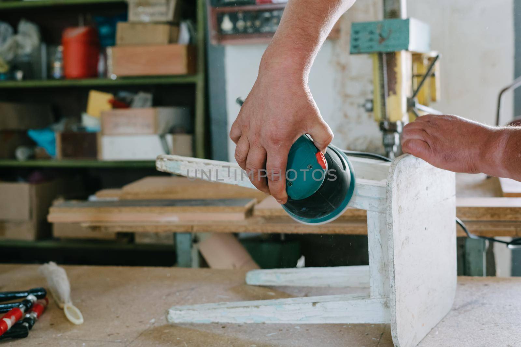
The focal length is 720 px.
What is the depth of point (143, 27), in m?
2.43
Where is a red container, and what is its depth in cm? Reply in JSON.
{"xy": [80, 52], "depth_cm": 263.4}
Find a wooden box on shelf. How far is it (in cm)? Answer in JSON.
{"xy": [143, 146], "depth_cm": 247.5}
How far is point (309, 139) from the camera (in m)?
1.20
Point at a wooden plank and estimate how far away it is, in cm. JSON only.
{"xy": [234, 228], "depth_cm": 173.8}
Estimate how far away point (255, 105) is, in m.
1.20
